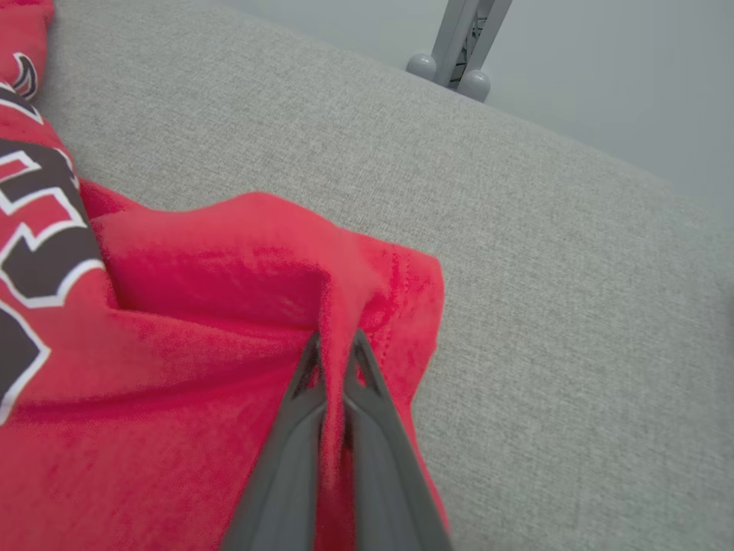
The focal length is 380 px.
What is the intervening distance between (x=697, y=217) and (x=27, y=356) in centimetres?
33.8

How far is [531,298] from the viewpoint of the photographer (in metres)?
0.173

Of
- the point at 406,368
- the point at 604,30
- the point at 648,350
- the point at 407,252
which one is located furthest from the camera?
the point at 604,30

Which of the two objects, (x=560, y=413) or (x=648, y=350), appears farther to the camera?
(x=648, y=350)

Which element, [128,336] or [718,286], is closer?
[128,336]

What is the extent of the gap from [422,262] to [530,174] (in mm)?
119

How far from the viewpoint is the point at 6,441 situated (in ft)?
0.299

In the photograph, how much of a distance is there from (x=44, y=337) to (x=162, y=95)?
0.493ft

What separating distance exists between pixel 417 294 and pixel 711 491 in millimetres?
137

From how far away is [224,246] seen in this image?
116 mm

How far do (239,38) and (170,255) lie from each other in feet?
0.654

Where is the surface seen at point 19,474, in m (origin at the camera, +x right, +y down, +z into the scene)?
(-0.093, 0.053, 0.086)

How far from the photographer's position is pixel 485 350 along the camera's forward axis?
0.497ft

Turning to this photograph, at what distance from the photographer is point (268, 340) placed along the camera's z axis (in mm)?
116

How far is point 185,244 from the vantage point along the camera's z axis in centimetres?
11.8

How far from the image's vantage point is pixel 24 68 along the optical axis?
0.518ft

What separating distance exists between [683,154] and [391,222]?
52.6 cm

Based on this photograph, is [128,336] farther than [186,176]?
No

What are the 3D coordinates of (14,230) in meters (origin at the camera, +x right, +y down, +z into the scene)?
(-0.105, -0.014, 0.102)

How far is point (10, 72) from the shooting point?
5.92 inches

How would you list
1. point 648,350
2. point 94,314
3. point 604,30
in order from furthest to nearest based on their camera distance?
point 604,30
point 648,350
point 94,314

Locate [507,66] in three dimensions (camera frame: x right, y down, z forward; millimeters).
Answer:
(175, -262, 508)

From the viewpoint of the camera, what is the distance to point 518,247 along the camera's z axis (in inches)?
7.43
